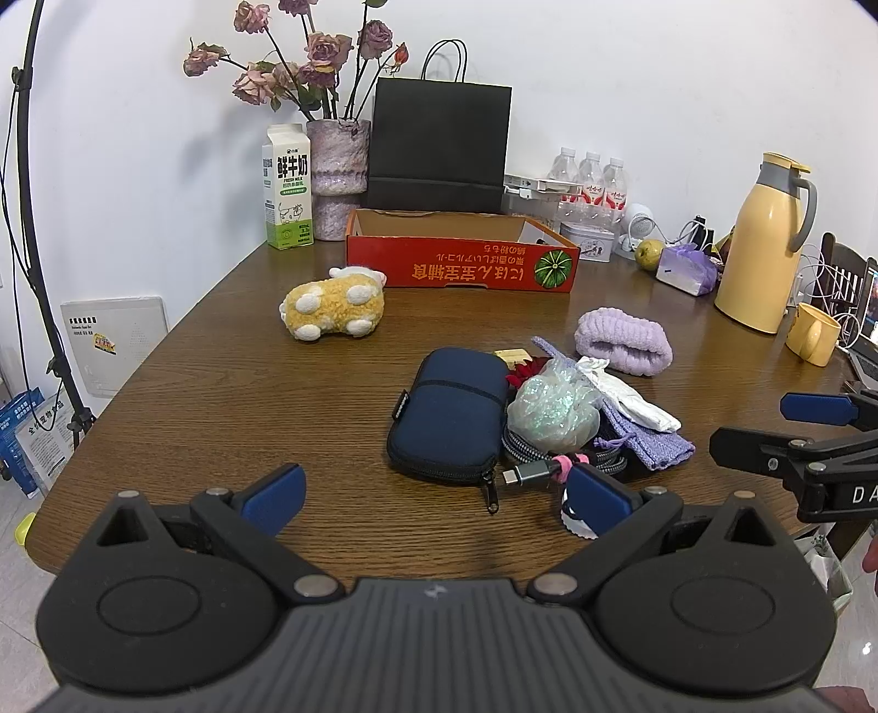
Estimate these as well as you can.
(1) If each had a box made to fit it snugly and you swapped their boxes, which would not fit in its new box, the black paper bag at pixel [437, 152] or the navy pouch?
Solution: the black paper bag
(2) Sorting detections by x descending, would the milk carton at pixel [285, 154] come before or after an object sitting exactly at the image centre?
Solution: after
